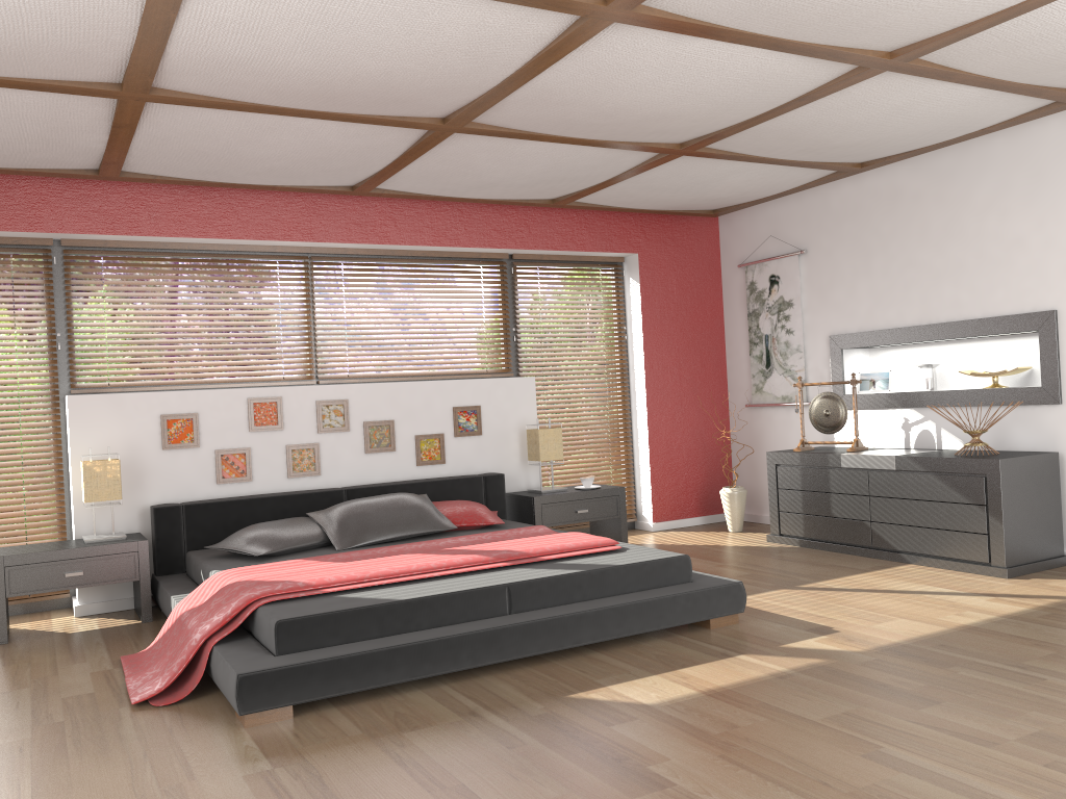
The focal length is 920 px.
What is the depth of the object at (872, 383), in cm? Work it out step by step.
Opposite edges: (860, 382), (889, 381)
True span ≈ 19.6 cm
Span in pixels = √((889 − 860)² + (382 − 381)²) = 29 px
Depth = focal length × true span ÷ span in pixels = 920 × 19.6 ÷ 29 = 621.8 cm
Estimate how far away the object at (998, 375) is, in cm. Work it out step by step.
Opposite edges: (959, 373), (1031, 368)
True span ≈ 42.4 cm
Span in pixels = √((1031 − 959)² + (373 − 368)²) = 72 px
Depth = focal length × true span ÷ span in pixels = 920 × 42.4 ÷ 72 = 541.8 cm
